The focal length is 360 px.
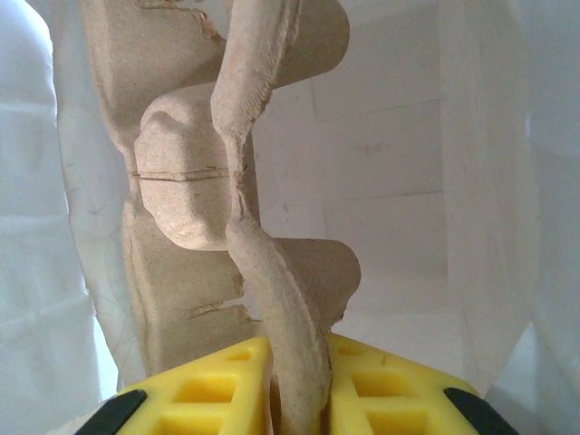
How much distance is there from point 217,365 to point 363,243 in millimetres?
260

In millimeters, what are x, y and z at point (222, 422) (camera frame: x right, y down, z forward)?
(-11, 33, 56)

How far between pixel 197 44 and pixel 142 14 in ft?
0.063

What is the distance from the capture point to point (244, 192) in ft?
0.283

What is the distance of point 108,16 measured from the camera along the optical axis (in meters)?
0.112

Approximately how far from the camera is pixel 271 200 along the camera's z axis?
36.9 cm

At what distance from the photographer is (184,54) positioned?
0.394ft

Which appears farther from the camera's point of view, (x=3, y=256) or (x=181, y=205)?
(x=3, y=256)

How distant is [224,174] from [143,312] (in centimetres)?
7.4

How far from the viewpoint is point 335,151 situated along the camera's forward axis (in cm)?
32.0

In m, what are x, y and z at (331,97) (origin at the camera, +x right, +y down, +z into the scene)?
(0.035, -0.106, 0.312)

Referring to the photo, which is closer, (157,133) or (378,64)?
(157,133)

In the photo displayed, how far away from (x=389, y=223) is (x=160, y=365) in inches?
8.75

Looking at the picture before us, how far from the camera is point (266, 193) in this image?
1.215 feet

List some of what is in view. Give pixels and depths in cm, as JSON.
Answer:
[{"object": "carrier", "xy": [208, 181], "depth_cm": 9.2}]

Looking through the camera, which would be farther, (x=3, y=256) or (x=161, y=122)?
(x=3, y=256)

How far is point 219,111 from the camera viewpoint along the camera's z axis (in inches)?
3.30

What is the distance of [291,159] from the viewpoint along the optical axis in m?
0.347
